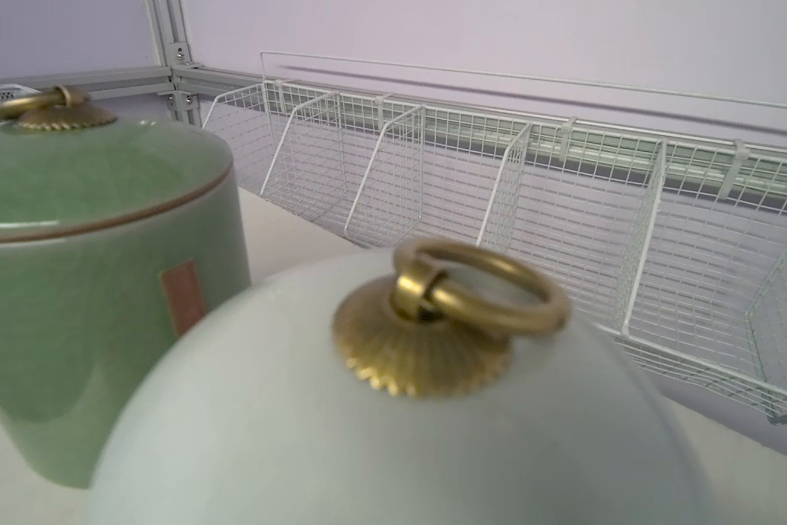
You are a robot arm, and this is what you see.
Operator: Follow the gripper's pointing line: does it get within 1 inch of the glossy green ceramic canister?
Robot: Nope
Operator: Tell me the along-axis distance from the gripper's tips to the glossy green ceramic canister. [inches] Tell me briefly.
Robot: Looks like 0.6 inches.
